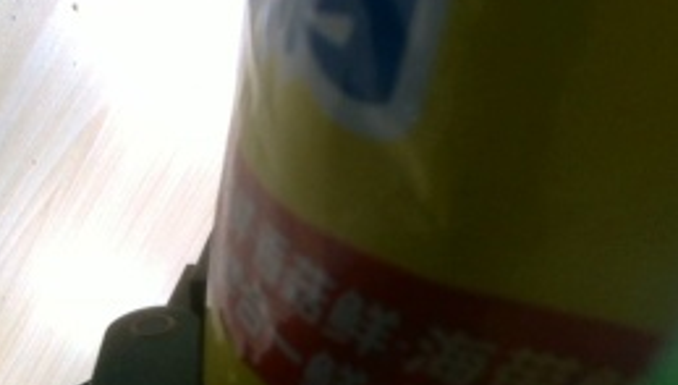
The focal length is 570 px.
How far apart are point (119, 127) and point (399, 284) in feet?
0.93

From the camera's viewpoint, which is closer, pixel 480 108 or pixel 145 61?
pixel 480 108

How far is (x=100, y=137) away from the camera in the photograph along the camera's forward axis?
29.4 centimetres

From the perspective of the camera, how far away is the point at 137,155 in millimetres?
336

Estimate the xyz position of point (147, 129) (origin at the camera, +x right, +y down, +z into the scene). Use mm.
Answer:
(-112, -37, 330)

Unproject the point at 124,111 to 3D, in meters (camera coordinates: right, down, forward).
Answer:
(-0.114, -0.043, 0.298)

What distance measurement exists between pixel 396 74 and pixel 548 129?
14 millimetres

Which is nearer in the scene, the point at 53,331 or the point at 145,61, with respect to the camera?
the point at 145,61

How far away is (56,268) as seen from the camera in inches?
12.46

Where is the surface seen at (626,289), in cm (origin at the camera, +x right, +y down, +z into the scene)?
(2.7, 0.9, 5.4)

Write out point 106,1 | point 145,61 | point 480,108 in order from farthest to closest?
point 145,61 → point 106,1 → point 480,108

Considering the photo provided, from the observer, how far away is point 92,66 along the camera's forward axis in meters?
0.25

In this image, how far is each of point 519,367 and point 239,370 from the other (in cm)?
3.1

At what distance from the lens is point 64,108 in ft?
0.82

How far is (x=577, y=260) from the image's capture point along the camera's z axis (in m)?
0.05

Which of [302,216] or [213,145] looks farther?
[213,145]

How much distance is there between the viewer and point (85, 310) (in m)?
0.38

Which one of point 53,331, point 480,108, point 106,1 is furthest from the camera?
point 53,331

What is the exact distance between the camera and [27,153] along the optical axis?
24.2 cm

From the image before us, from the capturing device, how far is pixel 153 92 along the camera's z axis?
31.5cm

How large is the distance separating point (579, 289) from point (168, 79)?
303 millimetres

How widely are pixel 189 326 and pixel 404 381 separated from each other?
0.04m

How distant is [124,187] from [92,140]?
0.06 meters
